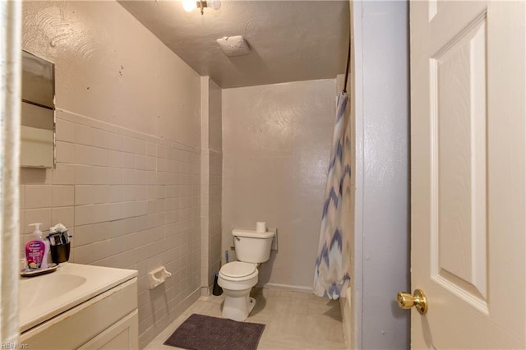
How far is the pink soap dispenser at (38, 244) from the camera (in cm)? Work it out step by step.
Opposite edges: (36, 222), (36, 269)
Actual span ≈ 19.4 cm
Span in pixels = 269 - 222 = 47 px
Focal length ≈ 250 px
Distance = focal length · actual span / span in pixels = 250 · 19.4 / 47 = 103.2 cm
